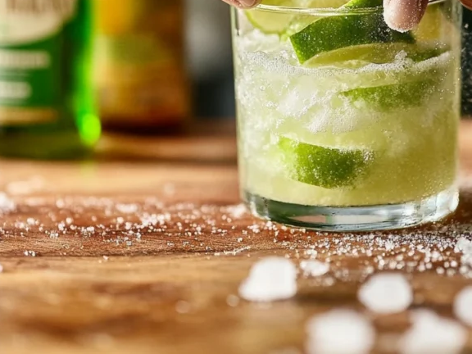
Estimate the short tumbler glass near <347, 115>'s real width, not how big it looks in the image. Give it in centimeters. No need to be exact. 10 cm
